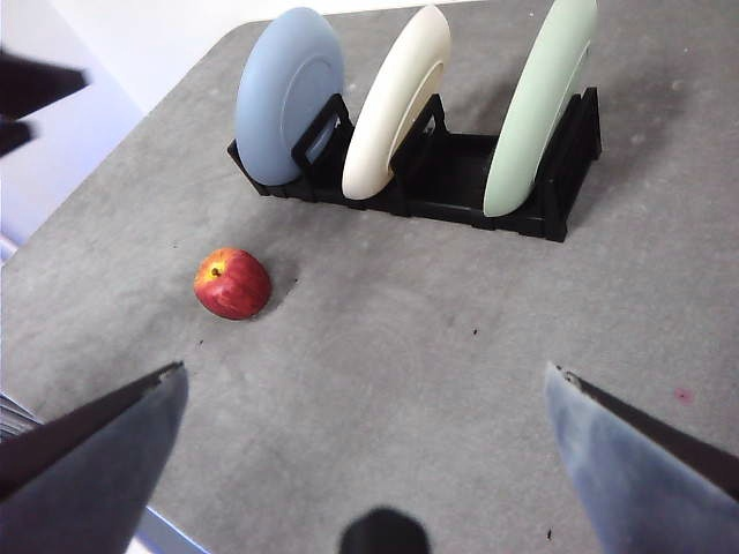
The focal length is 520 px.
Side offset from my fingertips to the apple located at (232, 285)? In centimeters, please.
14.3 to the left
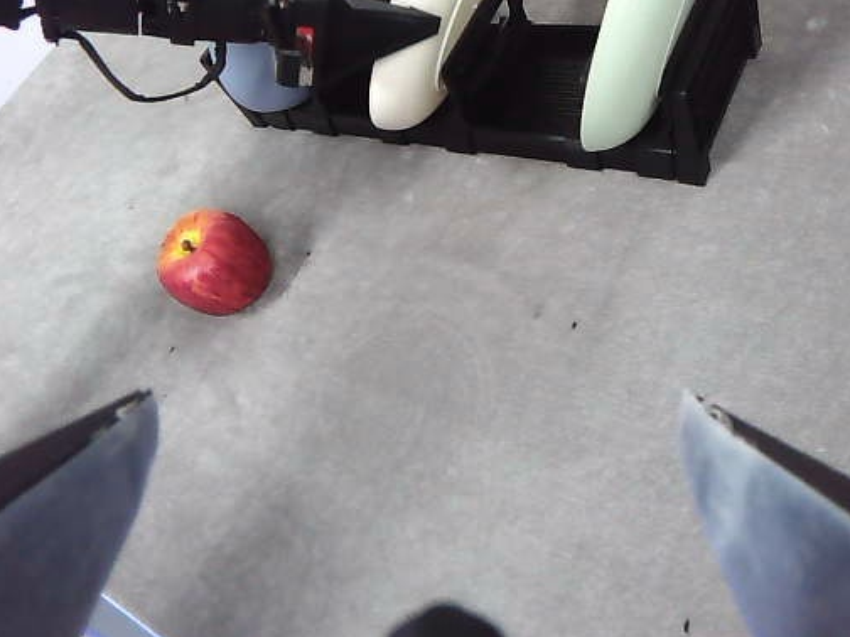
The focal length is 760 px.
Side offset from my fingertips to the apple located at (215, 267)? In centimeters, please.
14.6 to the left
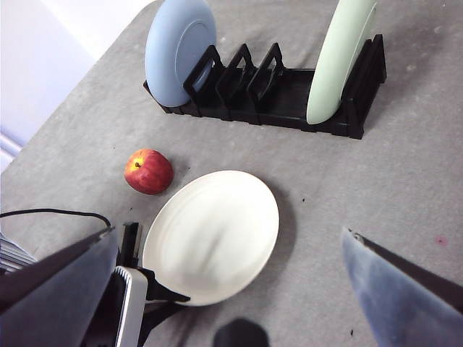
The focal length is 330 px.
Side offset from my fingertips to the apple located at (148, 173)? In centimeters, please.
13.7 to the left
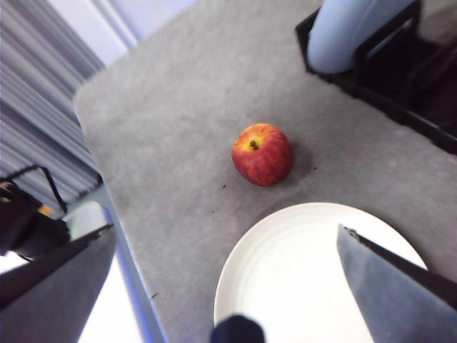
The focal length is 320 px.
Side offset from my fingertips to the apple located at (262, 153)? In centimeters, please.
3.2 to the right
